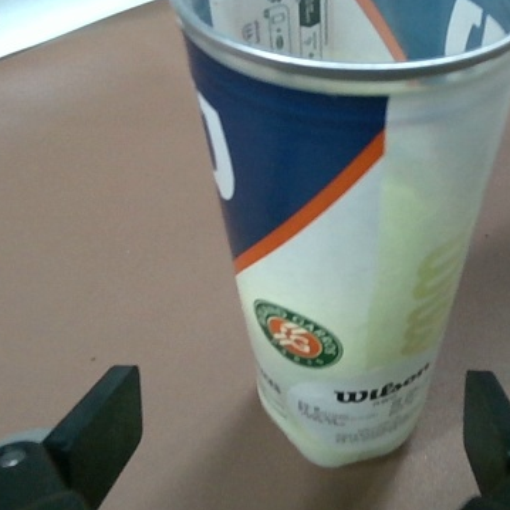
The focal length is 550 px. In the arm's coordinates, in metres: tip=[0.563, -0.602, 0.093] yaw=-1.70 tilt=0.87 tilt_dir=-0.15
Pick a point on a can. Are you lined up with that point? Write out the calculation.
Can: at (354, 29)
Going straight down, the gripper lands at: (312, 502)
Gap right in the picture ≈ 0.016 m
Gap up in the picture ≈ 0.072 m
Picture right, in the arm's axes = (cos(yaw), sin(yaw)) = (cos(-1.70), sin(-1.70)) = (-0.129, -0.992)
Picture up, in the arm's axes = (-sin(yaw), cos(yaw)) = (0.992, -0.129)
Move = gap right × picture right + gap up × picture up = 0.016 × (-0.129, -0.992) + 0.072 × (0.992, -0.129) = (0.069, -0.025) m
Target = tip + move = (0.563, -0.602) + (0.069, -0.025) = (0.632, -0.627) m
Distance to move = √(0.069² + (-0.025)²) = 0.073 m
Lined up (within 0.02 m)? 0.073 ≥ 0.02, so no
